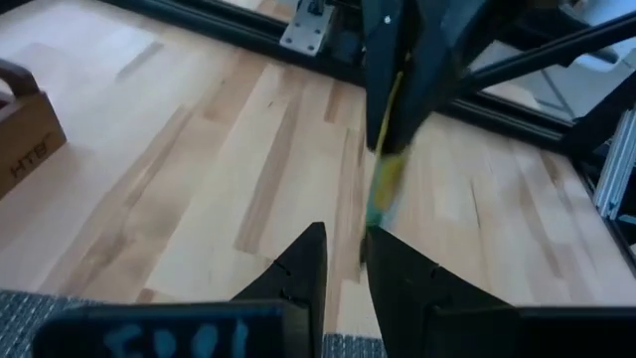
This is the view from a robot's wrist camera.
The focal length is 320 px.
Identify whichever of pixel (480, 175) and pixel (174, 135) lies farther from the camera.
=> pixel (480, 175)
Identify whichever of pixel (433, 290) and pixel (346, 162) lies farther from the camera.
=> pixel (346, 162)
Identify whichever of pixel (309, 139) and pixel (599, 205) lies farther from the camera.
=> pixel (599, 205)
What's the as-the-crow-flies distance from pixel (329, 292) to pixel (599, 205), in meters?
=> 0.384 meters
